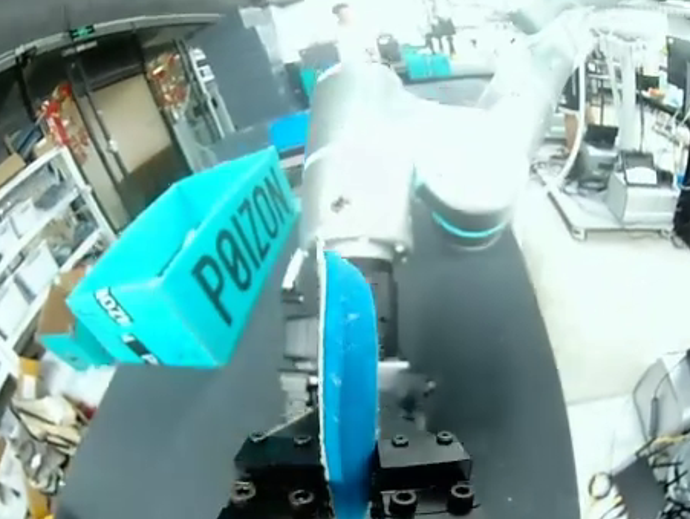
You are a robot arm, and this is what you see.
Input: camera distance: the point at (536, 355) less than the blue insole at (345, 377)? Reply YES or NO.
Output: NO.
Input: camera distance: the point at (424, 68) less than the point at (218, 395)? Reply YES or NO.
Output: NO.
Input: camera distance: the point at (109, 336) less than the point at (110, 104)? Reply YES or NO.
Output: YES.
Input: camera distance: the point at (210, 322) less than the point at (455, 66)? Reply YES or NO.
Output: YES.
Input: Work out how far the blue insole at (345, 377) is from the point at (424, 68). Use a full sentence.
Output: Measured point to point, the blue insole at (345, 377) and the point at (424, 68) are 109.8 inches apart.
